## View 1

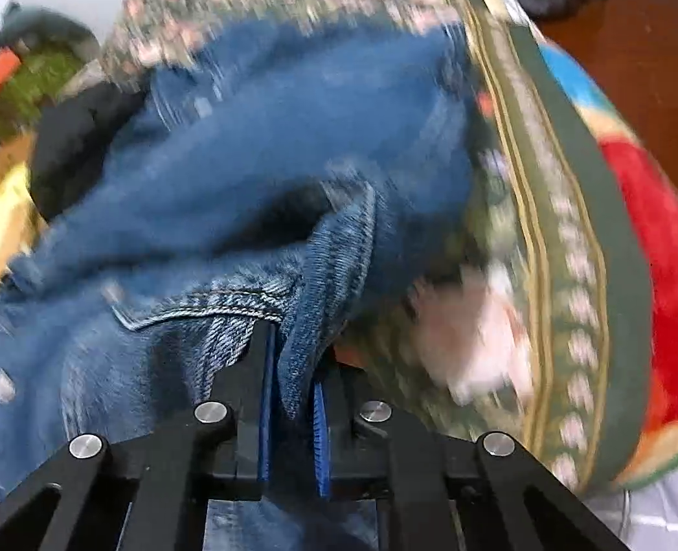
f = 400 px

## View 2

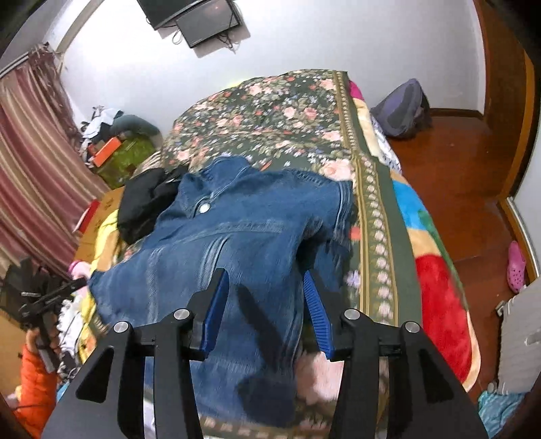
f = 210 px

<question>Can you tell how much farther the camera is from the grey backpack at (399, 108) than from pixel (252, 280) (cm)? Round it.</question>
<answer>approximately 81 cm</answer>
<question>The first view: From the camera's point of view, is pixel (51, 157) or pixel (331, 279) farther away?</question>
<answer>pixel (51, 157)</answer>
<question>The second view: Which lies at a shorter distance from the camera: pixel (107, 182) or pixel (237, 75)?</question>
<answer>pixel (237, 75)</answer>
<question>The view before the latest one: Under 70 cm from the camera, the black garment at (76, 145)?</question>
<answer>yes</answer>
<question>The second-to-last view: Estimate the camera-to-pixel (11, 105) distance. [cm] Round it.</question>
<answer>approximately 117 cm</answer>
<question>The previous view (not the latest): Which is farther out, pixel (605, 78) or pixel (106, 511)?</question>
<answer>pixel (605, 78)</answer>
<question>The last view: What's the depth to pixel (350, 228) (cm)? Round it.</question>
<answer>approximately 22 cm</answer>
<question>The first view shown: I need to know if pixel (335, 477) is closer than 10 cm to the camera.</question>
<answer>yes</answer>
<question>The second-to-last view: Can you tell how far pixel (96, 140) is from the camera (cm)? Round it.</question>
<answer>approximately 43 cm</answer>
